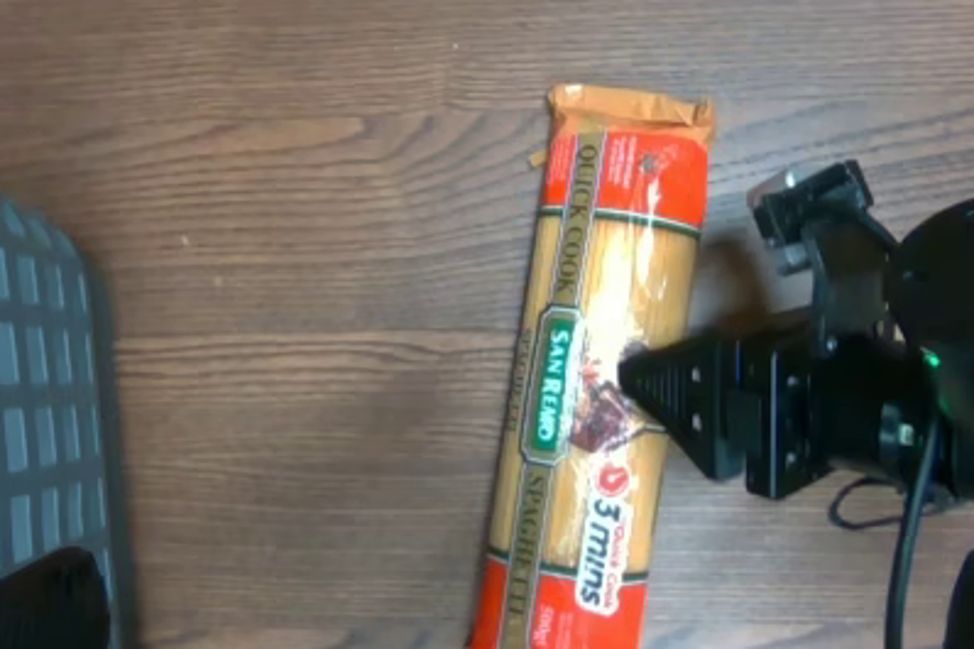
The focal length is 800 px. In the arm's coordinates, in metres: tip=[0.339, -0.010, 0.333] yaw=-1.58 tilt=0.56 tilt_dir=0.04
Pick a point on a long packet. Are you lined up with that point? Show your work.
Long packet: at (622, 204)
Going straight down, the gripper lands at: (530, 441)
Error right in the picture ≈ 0.047 m
Error up in the picture ≈ 0.121 m
Picture right, in the arm's axes = (cos(yaw), sin(yaw)) = (cos(-1.58), sin(-1.58)) = (-0.009, -1.000)
Picture up, in the arm's axes = (-sin(yaw), cos(yaw)) = (1.000, -0.009)
Move = error right × picture right + error up × picture up = 0.047 × (-0.009, -1.000) + 0.121 × (1.000, -0.009) = (0.121, -0.048) m
Goal = tip + move = (0.339, -0.010) + (0.121, -0.048) = (0.460, -0.058) m
Length of the move = √(0.121² + (-0.048)²) = 0.130 m
Lined up (within 0.02 m)? 0.130 ≥ 0.02, so no
